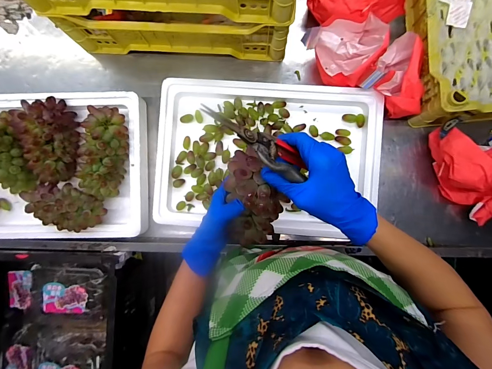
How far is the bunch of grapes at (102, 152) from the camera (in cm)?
51.0
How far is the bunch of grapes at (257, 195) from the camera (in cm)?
35.5
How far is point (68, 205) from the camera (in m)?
0.485
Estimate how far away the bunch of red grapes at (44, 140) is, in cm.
50.9
